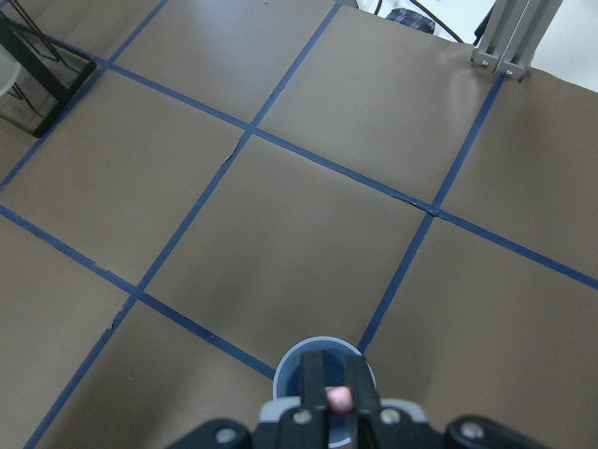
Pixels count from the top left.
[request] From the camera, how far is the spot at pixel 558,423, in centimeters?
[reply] That's 39.7cm.
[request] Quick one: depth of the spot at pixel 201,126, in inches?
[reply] It's 21.7in away.
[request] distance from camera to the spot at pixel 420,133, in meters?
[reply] 0.523m or so.
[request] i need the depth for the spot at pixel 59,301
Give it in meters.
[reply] 0.479m, roughly.
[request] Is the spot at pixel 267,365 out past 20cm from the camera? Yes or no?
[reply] yes
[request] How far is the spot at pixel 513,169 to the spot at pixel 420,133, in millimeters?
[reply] Just about 113mm.
